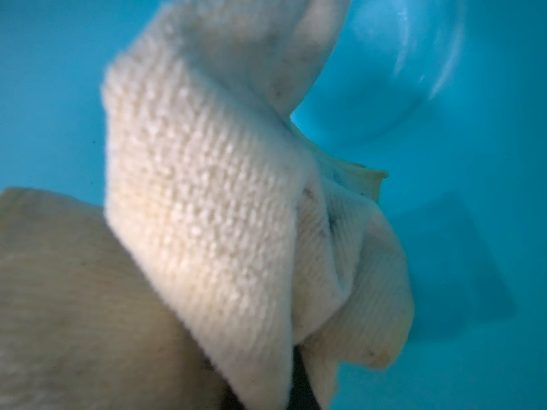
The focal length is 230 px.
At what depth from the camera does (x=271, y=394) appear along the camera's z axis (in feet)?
0.200

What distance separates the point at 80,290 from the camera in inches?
2.22

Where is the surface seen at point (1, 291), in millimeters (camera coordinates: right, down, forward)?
(-61, 18, 50)

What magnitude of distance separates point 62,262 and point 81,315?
0.013 metres

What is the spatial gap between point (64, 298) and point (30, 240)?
0.053 ft

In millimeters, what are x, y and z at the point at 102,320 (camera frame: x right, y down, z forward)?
(-42, 27, 56)

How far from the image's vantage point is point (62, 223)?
2.40 inches

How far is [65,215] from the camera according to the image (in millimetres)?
63

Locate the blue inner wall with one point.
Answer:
(506, 142)

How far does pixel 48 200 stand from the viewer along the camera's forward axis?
0.062 m

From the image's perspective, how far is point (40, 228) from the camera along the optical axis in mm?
58

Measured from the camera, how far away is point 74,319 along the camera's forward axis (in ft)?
0.178

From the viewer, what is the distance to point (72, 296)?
5.5 centimetres
